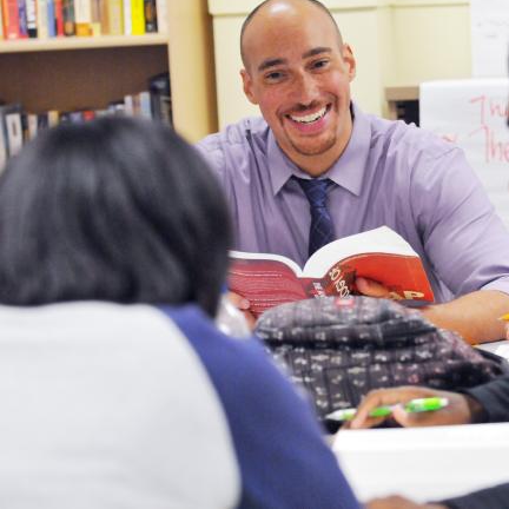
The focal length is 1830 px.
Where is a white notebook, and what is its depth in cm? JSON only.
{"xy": [435, 460], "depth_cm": 198.6}
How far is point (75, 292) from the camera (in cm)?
165.4
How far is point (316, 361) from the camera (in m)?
2.20
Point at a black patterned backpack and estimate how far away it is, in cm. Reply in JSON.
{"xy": [368, 350], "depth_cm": 219.5}
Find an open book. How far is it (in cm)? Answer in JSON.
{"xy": [331, 271], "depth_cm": 269.6}
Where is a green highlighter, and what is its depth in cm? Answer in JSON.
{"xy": [389, 409], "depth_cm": 209.8}
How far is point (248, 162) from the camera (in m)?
3.29
